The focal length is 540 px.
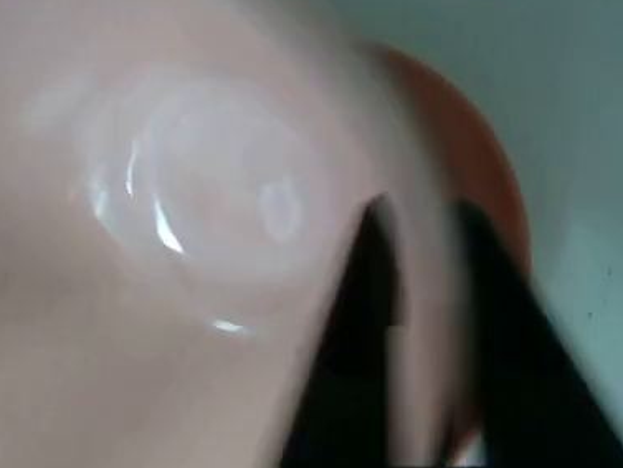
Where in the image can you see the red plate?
(496, 177)

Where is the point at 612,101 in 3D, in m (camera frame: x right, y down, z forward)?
(0.085, -0.038, 0.142)

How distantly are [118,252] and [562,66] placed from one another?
15.9 centimetres

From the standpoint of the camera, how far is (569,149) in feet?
0.467

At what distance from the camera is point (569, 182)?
140 millimetres

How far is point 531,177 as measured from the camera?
14.4 centimetres

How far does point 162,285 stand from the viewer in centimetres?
19.7

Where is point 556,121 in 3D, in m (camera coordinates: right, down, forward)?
(0.070, -0.032, 0.146)

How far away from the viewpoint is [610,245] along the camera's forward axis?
0.131 meters

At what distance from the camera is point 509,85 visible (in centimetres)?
15.4

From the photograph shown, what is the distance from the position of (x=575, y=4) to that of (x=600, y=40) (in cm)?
1.5

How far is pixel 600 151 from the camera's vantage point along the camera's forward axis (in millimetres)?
139

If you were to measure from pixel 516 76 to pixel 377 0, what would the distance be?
0.186 feet

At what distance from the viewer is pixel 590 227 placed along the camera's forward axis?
0.441 ft
